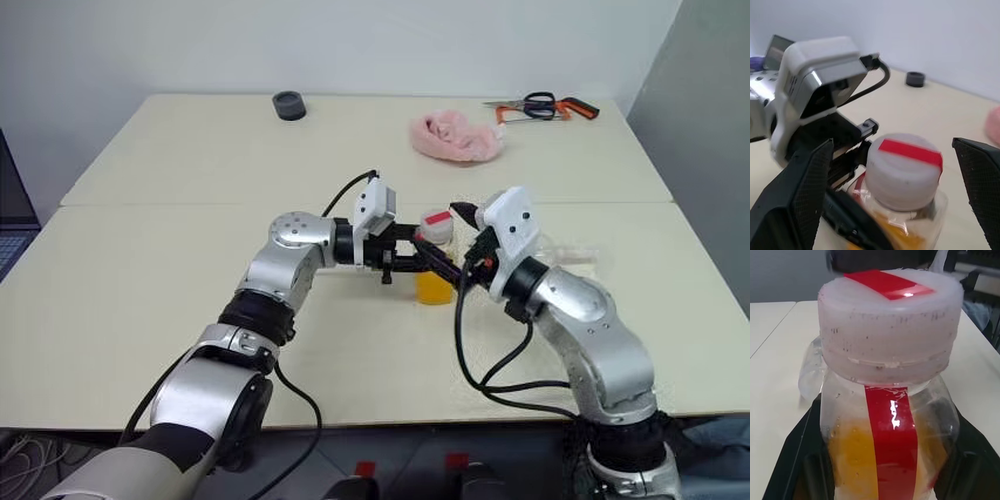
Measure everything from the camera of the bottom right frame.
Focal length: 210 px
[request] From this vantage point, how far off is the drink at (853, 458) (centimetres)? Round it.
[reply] Approx. 6 centimetres
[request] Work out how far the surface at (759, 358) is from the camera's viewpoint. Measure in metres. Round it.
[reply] Approx. 0.29 metres
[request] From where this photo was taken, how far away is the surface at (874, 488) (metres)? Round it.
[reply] Approx. 0.06 metres
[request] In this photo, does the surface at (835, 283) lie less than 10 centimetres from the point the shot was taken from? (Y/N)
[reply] Y
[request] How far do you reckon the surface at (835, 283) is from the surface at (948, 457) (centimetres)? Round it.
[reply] Approx. 7 centimetres
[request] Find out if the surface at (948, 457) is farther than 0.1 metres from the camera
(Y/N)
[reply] N
